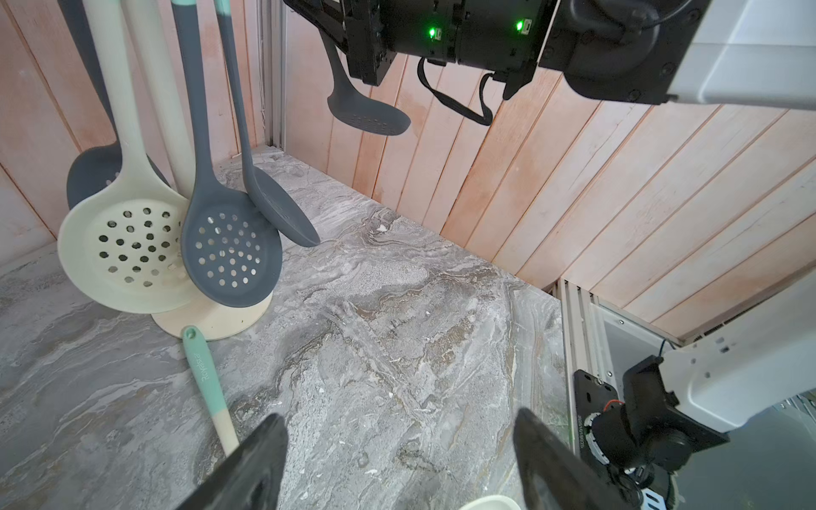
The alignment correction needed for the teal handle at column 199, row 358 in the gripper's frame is 218 mm to the left and 141 mm down.
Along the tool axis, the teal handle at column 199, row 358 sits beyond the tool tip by 170 mm.
